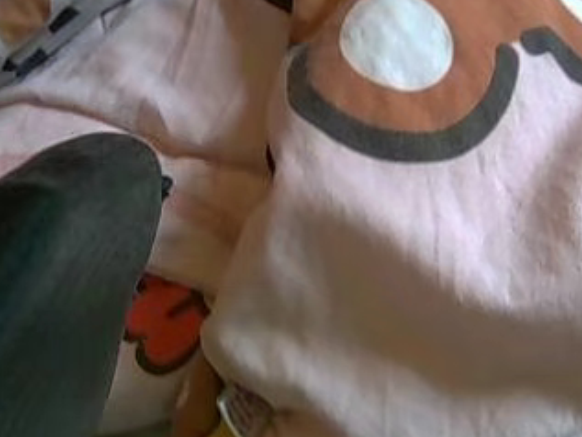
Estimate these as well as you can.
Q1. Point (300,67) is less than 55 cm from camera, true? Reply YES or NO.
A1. YES

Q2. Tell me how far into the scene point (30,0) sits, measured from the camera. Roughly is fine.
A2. Seen from the camera, point (30,0) lies at a depth of 0.35 m.

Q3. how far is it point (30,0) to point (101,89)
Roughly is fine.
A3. The direct distance between point (30,0) and point (101,89) works out to 0.07 m.

